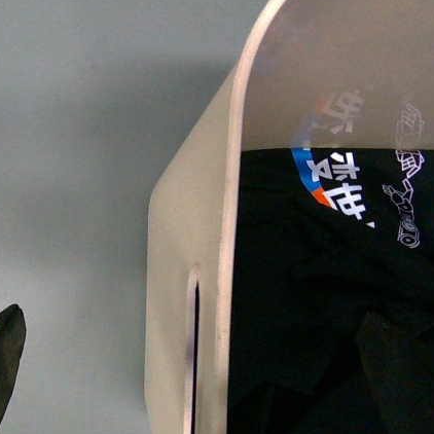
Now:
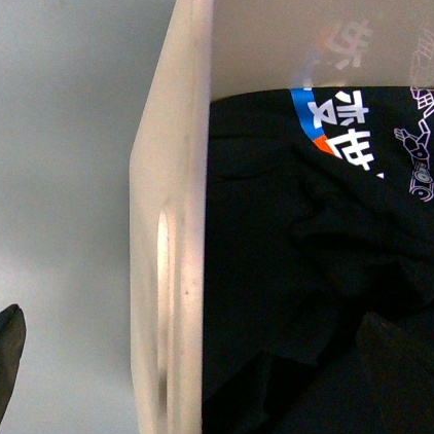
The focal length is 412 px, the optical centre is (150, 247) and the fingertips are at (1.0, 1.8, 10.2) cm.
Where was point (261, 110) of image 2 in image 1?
[266, 165]
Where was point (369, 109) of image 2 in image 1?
[360, 168]
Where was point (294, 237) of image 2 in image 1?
[295, 277]
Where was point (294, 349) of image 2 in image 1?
[293, 379]
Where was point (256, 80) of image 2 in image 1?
[261, 140]
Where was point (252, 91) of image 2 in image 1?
[257, 149]
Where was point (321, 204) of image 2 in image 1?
[318, 249]
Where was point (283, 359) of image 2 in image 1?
[283, 388]
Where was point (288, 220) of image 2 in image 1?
[289, 263]
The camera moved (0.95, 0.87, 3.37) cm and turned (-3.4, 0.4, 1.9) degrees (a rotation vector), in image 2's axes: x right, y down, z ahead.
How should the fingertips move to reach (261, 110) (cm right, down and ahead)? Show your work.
In image 1: (266, 165)
Lens distortion: small
Without the rotation = (266, 165) rotated by (3.4, -0.4, -1.9) degrees = (261, 136)
Parallax in y = 136 - 110 = 26 px
Pixels from centre = 136 - 247 = -111 px
Depth = (focal length · move down - pixels from centre · move ahead) / parallax = (412 · 0.87 - (-111) · 3.37) / 26 = (358.44 - (-374.07)) / 26 = 732.51 / 26 = 28.2 cm
Right of the camera = (x - centre x) · depth / focal length = (261 - 150) · 28.2 / 412 = 7.6 cm
Down from the camera = (y - centre y) · depth / focal length = (110 - 247) · 28.2 / 412 = -9.4 cm
From the fingertips = (right, down, depth) - fingertips = (7.6, -9.4, 28.2) - (1.0, 1.8, 10.2) = (6.6, -11.2, 18.0) cm
Is that point where the fingertips would close? no
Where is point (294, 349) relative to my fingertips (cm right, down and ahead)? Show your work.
In image 1: (293, 379)
Lens distortion: small
Without the rotation = (293, 379) rotated by (3.4, -0.4, -1.9) degrees = (291, 348)
Parallax in x = 291 - 294 = -3 px, too small to triangulate
Estimated depth ≈ 27.2 cm
Right of the camera = (x - centre x) · depth / focal length = (294 - 150) · 27.2 / 412 = 9.5 cm
Down from the camera = (y - centre y) · depth / focal length = (349 - 247) · 27.2 / 412 = 6.7 cm
From the fingertips = (right, down, depth) - fingertips = (9.5, 6.7, 27.2) - (1.0, 1.8, 10.2) = (8.5, 4.9, 17.0) cm
Is that point where the fingertips would close? no
